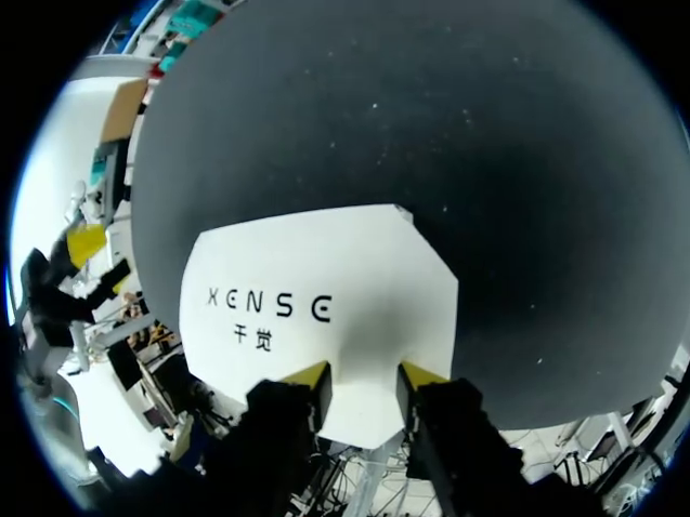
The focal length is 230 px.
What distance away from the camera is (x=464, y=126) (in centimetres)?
12.8

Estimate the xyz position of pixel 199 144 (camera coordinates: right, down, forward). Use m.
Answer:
(-0.206, -0.164, 0.242)

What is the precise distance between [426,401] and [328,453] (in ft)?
4.095

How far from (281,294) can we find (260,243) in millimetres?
44

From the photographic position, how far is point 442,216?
0.483 feet

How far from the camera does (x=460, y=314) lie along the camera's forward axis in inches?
5.98

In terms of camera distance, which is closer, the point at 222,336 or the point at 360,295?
the point at 360,295

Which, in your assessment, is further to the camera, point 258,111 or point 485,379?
point 258,111

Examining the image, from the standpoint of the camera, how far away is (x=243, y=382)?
0.499ft

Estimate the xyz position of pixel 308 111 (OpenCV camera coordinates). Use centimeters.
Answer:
(-3.5, -13.4, 17.3)

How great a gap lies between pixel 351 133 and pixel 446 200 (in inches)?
3.57

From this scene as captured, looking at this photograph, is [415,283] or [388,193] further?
[388,193]

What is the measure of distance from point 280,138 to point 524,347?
28.6 centimetres

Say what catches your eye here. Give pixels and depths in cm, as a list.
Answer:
- lid (325, 286): 13.5 cm

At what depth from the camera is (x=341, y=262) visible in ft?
0.438

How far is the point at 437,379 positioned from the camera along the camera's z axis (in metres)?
0.085

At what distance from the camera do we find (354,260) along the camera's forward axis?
0.131 metres

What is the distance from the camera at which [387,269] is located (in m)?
0.123
